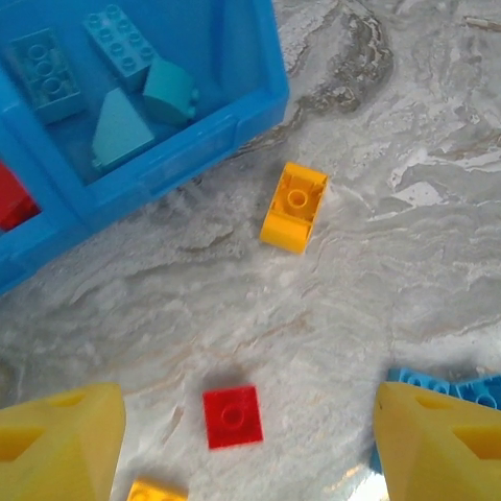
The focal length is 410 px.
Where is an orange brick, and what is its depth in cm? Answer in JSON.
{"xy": [294, 207], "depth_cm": 27.5}
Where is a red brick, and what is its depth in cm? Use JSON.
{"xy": [233, 416], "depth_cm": 23.5}
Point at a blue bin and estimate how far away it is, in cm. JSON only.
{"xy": [259, 115], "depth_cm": 26.0}
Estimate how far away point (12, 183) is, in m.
0.254
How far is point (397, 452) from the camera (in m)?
0.080
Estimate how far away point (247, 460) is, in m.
0.248
